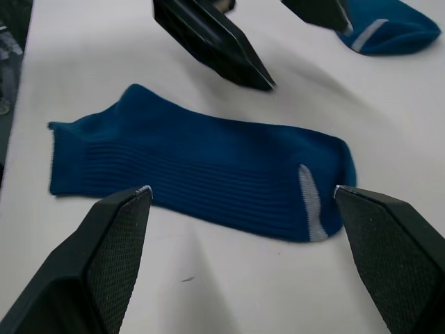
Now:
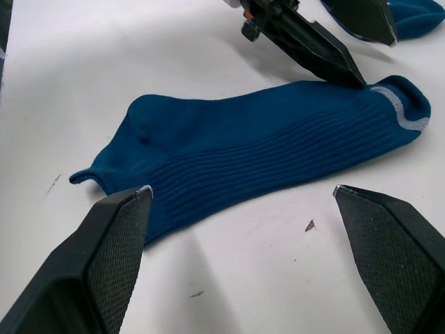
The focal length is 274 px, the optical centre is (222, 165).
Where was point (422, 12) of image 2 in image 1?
[416, 29]
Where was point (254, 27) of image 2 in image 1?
moved
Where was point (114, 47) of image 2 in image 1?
[124, 50]
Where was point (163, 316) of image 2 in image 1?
[155, 297]
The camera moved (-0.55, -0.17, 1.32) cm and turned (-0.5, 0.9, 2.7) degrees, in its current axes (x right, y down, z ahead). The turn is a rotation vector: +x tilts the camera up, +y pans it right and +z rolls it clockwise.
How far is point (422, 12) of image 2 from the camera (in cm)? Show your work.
Match in image 1: (416, 29)
Lens distortion: small
Without the rotation = (416, 29) rotated by (0.5, -0.9, -2.7) degrees = (404, 19)
Shift in x = 404 - 422 = -18 px
Pixels from centre = 404 - 222 = 182 px
Depth = (focal length · move right - pixels from centre · move ahead) / shift = (274 · (-0.55) - 182 · 1.32) / (-18) = (-150.7 - 240.24) / (-18) = -390.94 / (-18) = 21.7 cm
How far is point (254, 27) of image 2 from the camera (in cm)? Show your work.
Match in image 1: it moved, so can't triangulate
Estimated depth ≈ 18.7 cm
